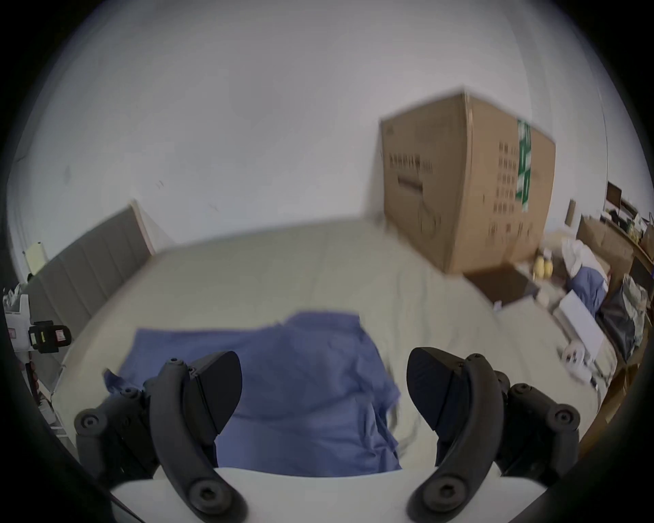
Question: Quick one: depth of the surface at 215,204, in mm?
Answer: 898 mm

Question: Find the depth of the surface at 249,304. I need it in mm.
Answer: 484 mm

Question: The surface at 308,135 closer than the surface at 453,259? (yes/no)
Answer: no

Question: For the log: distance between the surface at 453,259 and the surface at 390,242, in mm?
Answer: 286 mm

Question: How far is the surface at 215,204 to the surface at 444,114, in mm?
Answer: 1056 mm

